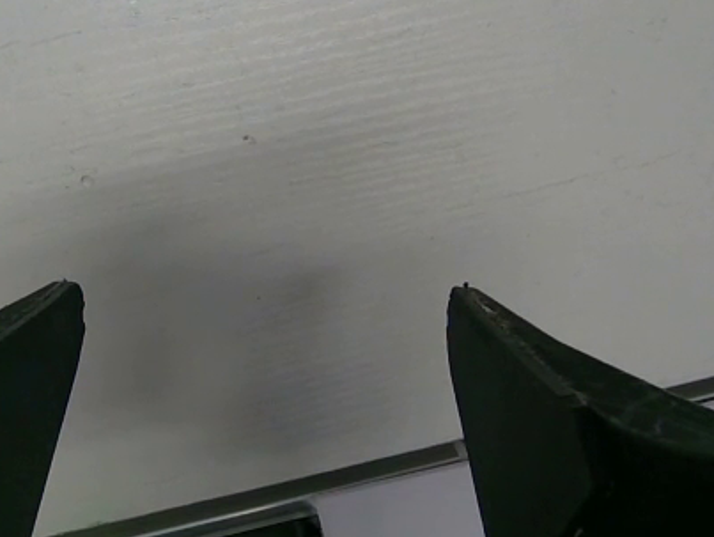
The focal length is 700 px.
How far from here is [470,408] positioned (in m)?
0.13

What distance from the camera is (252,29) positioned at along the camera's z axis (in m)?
0.21

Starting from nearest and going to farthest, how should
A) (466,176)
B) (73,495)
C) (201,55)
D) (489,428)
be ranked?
(489,428), (201,55), (466,176), (73,495)

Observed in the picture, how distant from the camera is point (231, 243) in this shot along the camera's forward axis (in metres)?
0.23

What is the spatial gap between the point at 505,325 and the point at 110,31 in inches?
5.94

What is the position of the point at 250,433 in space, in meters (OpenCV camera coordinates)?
(-0.040, 0.061, 0.261)

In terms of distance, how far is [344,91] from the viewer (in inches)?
8.64

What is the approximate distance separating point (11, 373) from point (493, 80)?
0.17 metres

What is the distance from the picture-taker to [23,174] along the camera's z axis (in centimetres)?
21.1

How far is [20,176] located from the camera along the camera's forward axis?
211 millimetres

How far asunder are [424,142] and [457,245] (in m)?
0.04

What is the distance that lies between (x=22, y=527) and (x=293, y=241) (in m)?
0.14

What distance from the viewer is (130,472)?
0.26 m

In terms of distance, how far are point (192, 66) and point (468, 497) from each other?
0.642 ft

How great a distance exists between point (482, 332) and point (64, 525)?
0.698ft

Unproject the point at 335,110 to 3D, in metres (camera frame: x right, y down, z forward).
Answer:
(-0.007, -0.051, 0.221)

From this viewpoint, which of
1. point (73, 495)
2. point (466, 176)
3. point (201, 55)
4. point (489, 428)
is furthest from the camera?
point (73, 495)

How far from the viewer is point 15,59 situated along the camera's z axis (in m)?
0.20

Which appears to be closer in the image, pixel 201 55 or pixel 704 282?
pixel 201 55

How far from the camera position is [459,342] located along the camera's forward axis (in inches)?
5.54

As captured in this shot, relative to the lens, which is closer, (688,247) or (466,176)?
(466,176)

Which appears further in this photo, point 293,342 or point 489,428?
point 293,342

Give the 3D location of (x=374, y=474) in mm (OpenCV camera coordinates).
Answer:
(6, 79, 277)
